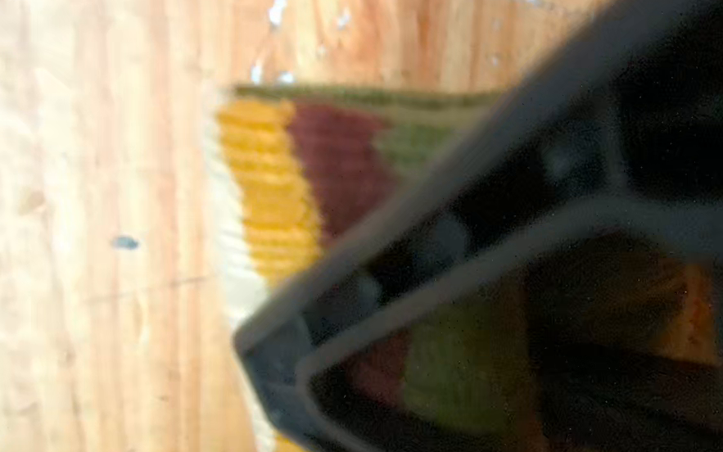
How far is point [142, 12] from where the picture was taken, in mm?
That's 83 mm.

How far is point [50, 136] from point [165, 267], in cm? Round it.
Around 2 cm.

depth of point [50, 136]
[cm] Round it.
It's about 8 cm away.

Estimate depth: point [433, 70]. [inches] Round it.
It's about 4 in away.

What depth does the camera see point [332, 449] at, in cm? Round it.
I'd say 7 cm.

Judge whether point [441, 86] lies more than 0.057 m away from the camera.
Yes

